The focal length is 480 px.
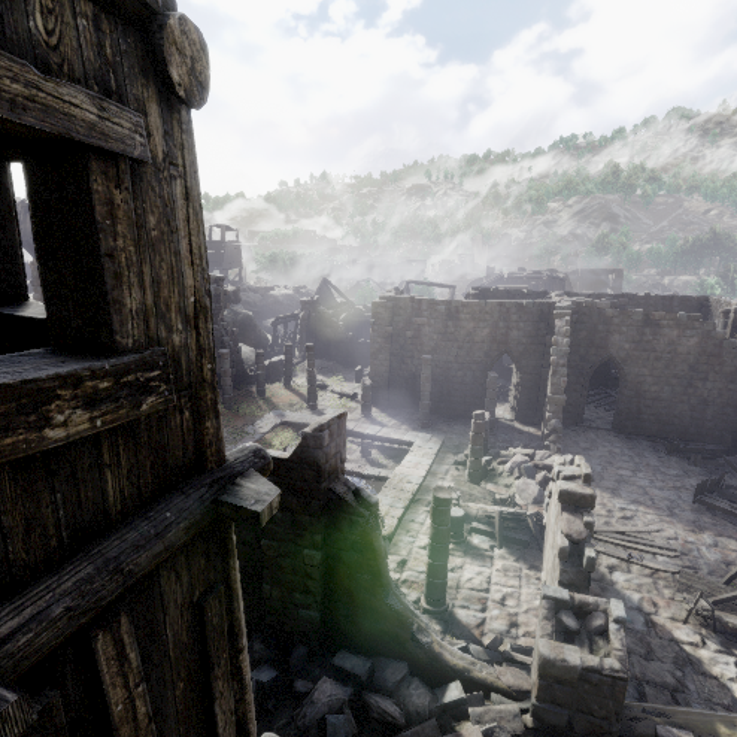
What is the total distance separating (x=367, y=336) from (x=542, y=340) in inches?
881

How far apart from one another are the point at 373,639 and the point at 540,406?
19.6m

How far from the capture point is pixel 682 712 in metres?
8.72

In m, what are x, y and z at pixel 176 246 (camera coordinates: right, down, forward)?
(-1.07, -0.68, 2.62)

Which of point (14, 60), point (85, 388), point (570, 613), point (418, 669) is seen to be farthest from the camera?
point (418, 669)

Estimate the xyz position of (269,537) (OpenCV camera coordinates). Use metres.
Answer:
(-2.09, 3.52, 9.98)

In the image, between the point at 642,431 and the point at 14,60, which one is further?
the point at 642,431

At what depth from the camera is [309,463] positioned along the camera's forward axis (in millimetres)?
9312

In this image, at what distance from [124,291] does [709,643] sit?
15335mm

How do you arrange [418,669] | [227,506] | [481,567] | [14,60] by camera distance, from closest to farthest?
[14,60]
[227,506]
[418,669]
[481,567]

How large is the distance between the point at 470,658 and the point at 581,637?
2.32m

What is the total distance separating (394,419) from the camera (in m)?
27.6

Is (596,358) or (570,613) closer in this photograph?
(570,613)

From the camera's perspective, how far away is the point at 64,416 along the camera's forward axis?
1.96 metres

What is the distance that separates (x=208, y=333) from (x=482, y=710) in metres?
9.18

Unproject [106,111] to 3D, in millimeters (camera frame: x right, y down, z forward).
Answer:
(-1142, -1122, 2033)

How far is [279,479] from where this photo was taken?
9.61m

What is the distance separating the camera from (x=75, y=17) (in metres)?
1.99

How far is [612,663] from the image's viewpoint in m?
8.13

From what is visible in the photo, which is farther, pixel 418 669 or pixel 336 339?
pixel 336 339

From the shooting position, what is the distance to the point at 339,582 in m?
9.95

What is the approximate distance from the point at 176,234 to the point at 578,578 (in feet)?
34.7

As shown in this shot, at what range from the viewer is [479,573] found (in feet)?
47.0
